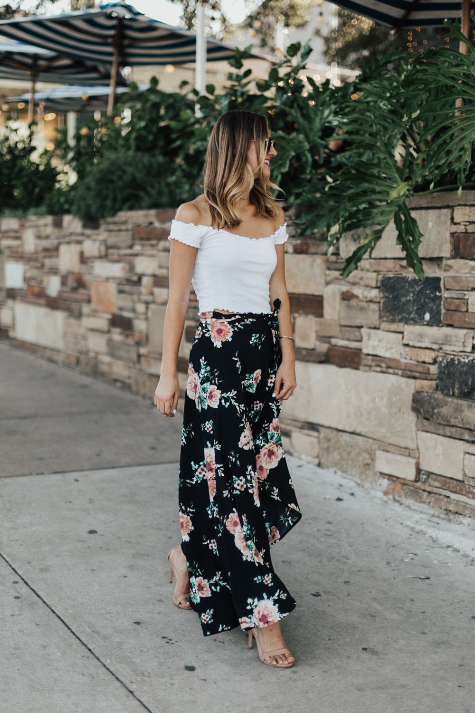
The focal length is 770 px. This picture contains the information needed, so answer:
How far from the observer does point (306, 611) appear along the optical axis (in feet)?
9.89

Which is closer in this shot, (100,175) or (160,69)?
(100,175)

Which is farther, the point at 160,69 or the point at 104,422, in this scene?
the point at 160,69

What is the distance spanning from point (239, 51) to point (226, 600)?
4.48 meters

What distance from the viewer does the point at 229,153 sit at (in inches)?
105

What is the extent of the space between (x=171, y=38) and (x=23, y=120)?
11938mm

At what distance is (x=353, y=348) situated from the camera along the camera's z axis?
175 inches

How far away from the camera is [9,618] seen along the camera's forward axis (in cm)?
284

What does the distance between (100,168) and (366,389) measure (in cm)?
397

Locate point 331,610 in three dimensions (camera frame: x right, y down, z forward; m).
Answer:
(0.37, 1.00, 3.02)

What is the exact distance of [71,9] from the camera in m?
16.8

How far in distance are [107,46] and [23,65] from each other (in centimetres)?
254

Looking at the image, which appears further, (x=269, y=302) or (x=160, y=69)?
(x=160, y=69)

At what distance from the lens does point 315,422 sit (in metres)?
4.79

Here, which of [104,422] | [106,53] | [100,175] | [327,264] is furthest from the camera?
[106,53]

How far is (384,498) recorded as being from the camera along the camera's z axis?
4211 millimetres

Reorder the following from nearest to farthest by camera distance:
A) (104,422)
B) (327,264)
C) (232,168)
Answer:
(232,168) < (327,264) < (104,422)

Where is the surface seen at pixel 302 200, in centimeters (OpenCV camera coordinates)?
(38, -91, 450)

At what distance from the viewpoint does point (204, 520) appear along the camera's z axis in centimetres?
281

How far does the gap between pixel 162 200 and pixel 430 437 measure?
386 centimetres

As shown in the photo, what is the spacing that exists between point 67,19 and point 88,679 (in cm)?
834

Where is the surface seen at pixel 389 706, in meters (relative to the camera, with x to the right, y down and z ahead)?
(0.47, 1.07, 2.35)

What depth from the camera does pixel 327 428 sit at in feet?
15.4
